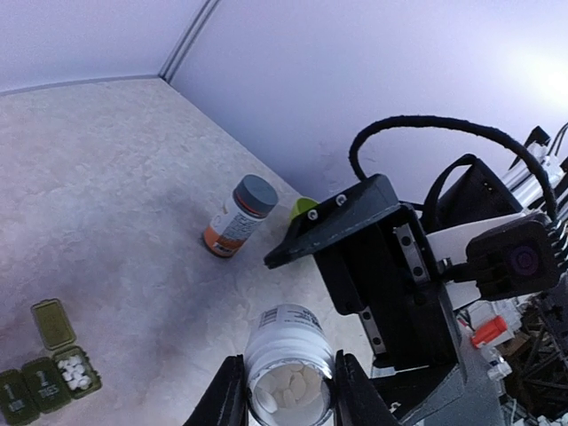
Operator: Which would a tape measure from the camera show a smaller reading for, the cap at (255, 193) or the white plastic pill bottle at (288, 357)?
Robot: the white plastic pill bottle
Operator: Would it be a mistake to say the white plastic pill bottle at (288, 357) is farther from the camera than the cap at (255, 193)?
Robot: yes
